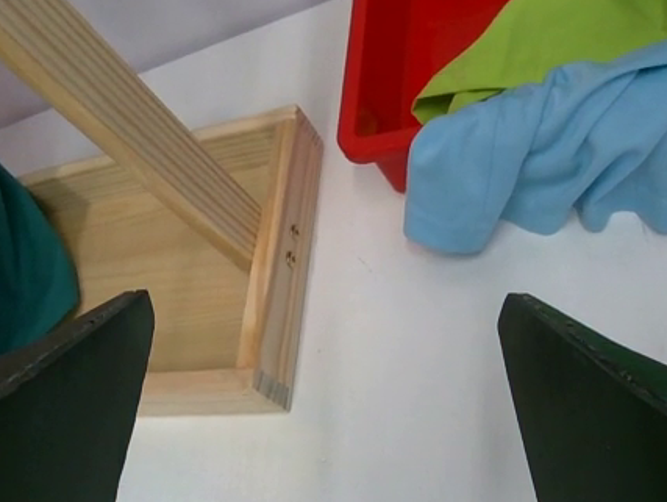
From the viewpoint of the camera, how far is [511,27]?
1.290ft

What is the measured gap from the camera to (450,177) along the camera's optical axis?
0.362 m

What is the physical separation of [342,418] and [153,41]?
454 millimetres

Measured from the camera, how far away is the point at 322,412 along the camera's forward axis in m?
0.400

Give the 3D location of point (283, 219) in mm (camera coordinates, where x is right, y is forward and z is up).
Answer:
(-36, 439, 21)

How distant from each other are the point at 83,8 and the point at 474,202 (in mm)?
464

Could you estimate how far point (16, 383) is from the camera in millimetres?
89

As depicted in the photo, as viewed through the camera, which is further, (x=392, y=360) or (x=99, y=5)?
(x=99, y=5)

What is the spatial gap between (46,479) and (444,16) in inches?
20.30

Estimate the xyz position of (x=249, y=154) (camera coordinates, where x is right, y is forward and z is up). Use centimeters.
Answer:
(-7.0, 51.2, 7.9)

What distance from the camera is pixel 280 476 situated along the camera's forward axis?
1.285 ft

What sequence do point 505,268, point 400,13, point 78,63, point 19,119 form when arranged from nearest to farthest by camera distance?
point 78,63 → point 505,268 → point 400,13 → point 19,119

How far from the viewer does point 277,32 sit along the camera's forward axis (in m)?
0.632

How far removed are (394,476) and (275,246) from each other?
0.169 metres

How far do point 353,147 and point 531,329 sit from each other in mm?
284

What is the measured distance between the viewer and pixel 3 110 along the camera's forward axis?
73.0cm

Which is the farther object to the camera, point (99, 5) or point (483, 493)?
point (99, 5)

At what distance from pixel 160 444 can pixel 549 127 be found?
33.8 cm

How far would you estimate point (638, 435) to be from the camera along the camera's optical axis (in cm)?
8.6

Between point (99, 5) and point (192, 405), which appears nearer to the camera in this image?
point (192, 405)

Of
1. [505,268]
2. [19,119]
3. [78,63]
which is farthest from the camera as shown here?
[19,119]

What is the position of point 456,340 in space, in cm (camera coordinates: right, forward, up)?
(7.7, 38.5, -5.7)

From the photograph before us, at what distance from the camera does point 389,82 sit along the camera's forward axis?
478 mm
